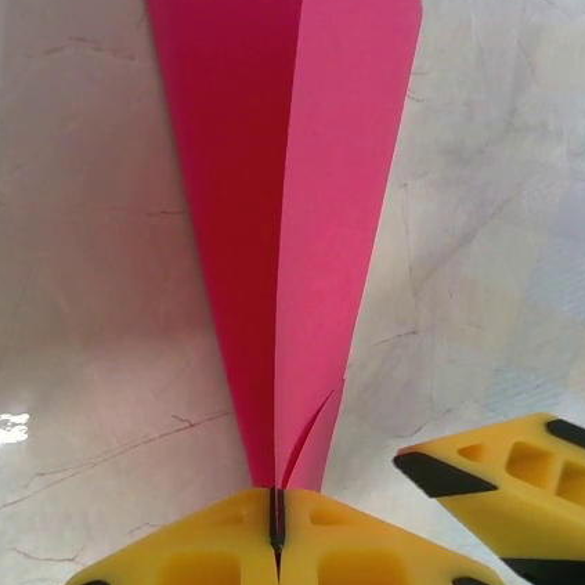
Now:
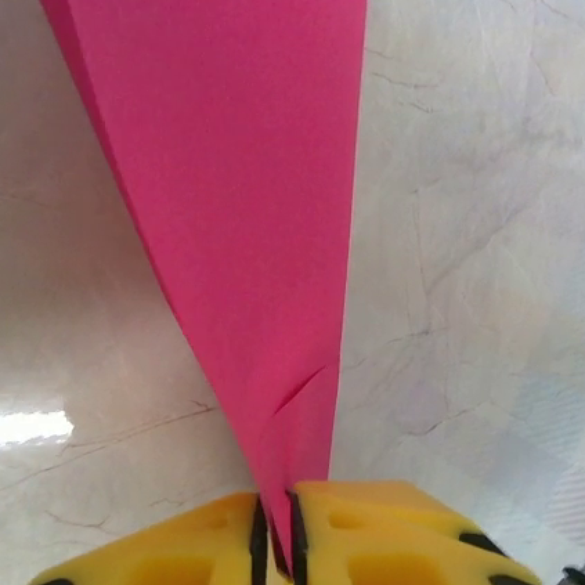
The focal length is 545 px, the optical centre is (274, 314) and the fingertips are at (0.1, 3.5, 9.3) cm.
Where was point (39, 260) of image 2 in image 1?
out of view
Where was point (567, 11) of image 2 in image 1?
out of view
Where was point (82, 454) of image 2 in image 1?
[52, 482]
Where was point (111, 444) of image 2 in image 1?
[85, 470]
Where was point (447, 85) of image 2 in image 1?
[437, 72]
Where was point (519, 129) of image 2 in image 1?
[505, 120]
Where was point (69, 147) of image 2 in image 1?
[32, 136]
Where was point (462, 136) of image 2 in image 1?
[451, 127]
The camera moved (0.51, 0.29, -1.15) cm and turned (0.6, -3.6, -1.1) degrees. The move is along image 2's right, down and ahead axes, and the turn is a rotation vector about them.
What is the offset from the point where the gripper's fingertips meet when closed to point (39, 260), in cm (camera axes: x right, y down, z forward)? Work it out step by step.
Match in image 1: out of view, so can't triangulate
Depth ≈ 10.4 cm
Right of the camera = (x - centre x) × depth / focal length = (39 - 274) × 10.4 / 545 = -4.5 cm
Down from the camera = (y - centre y) × depth / focal length = (260 - 314) × 10.4 / 545 = -1.0 cm
Offset = (right, down, depth) - fingertips = (-4.5, -1.0, 10.4) - (0.1, 3.5, 9.3) = (-4.6, -4.5, 1.1) cm
Between the fingers? no
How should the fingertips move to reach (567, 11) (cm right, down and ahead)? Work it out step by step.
Match in image 1: out of view, so can't triangulate
Depth ≈ 18.9 cm
Right of the camera ≈ 10.3 cm
Down from the camera ≈ -10.7 cm
Offset = (right, down, depth) - fingertips = (10.3, -10.7, 18.9) - (0.1, 3.5, 9.3) = (10.2, -14.2, 9.6) cm
Between the fingers? no
